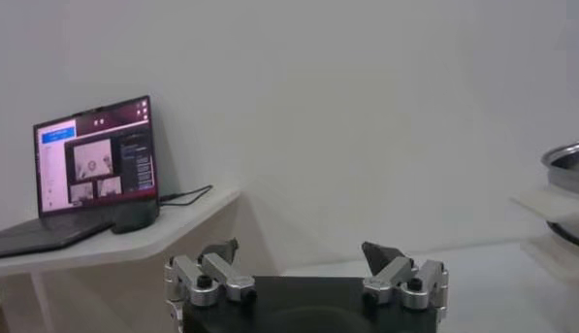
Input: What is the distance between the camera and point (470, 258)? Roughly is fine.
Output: 61 centimeters.
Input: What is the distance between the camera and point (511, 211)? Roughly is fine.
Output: 63 centimeters.
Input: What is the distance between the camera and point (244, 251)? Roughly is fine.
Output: 77 centimeters.
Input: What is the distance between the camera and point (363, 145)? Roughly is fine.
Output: 68 centimeters.
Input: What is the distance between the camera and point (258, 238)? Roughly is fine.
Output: 76 centimeters.
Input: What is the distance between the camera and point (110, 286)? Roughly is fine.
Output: 86 centimeters.
